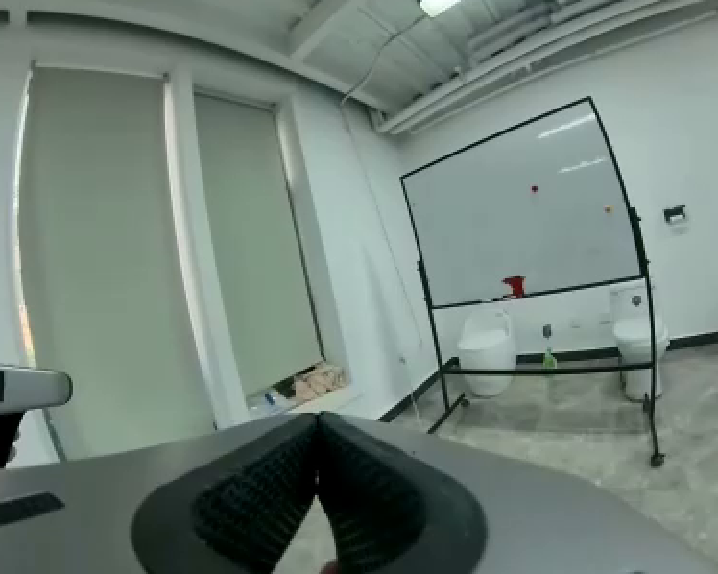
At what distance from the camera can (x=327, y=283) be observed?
1.98 m

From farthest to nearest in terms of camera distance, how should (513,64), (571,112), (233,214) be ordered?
(513,64) → (233,214) → (571,112)

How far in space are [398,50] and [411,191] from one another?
4.653 feet

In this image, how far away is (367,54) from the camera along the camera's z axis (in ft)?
6.88

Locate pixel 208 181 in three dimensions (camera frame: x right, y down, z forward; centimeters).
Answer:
(-91.1, -64.6, 155.2)

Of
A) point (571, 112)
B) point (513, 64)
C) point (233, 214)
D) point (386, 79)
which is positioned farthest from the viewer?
point (386, 79)

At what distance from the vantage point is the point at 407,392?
2484mm

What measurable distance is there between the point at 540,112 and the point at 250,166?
2.57 meters

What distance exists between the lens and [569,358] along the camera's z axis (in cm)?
241.9

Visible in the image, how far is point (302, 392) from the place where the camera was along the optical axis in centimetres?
182.1

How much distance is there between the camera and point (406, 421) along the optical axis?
217.8 centimetres

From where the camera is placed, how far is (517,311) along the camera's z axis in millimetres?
2671

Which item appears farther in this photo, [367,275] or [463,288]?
[367,275]

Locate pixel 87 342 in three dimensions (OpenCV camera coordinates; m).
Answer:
(-1.230, 0.280, 0.988)

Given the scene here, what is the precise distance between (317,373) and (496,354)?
142.0 centimetres

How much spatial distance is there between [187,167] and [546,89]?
301.5 centimetres

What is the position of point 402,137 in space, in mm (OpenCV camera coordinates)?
(528, -1702, 3097)

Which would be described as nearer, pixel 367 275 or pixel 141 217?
pixel 141 217

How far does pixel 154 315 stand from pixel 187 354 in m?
0.27

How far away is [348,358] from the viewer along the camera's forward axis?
1994 mm

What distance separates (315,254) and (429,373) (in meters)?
1.65

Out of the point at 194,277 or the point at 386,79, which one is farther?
the point at 386,79

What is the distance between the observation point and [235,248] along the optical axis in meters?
1.65
